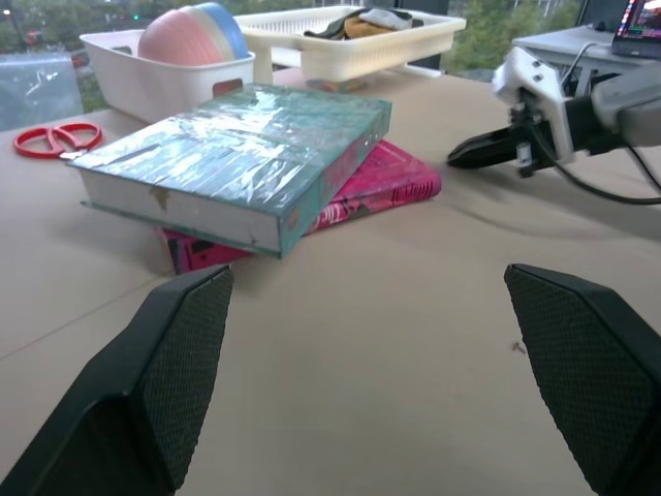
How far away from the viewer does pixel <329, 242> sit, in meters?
0.304 meters.
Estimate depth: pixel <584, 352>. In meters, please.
0.071 meters.
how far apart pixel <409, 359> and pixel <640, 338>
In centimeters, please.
16.0 centimeters.
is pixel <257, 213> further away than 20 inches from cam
No.
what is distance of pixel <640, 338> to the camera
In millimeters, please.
63 millimeters.
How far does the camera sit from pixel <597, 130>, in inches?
13.0 inches.
